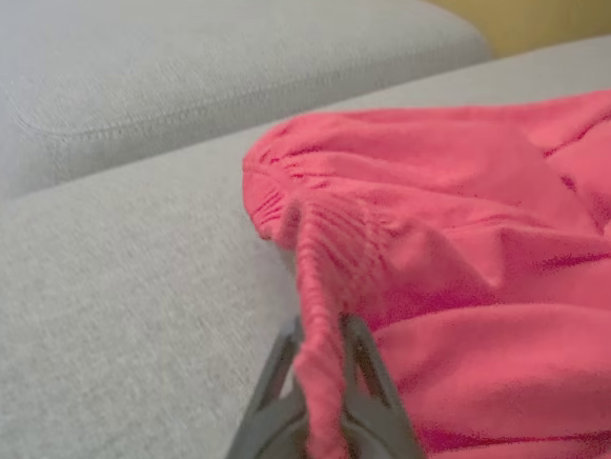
Question: As seen in the photo, which lies farther from the camera: the spot at (105, 195) or the spot at (404, 261)?
Answer: the spot at (105, 195)

Question: Tell me the distance from the viewpoint to the spot at (190, 56).
Answer: 0.514 metres

Question: is the camera less than 0.1 metres away from the spot at (298, 179)
Answer: no

Question: farther from camera: the spot at (547, 368) than the spot at (171, 377)?
Answer: no

Question: How far does the spot at (208, 120) lie from the point of view of this shot?
Answer: 0.480 metres

Question: How much is the distance from the spot at (404, 261) to the spot at (298, 179)?
Answer: 0.051 metres

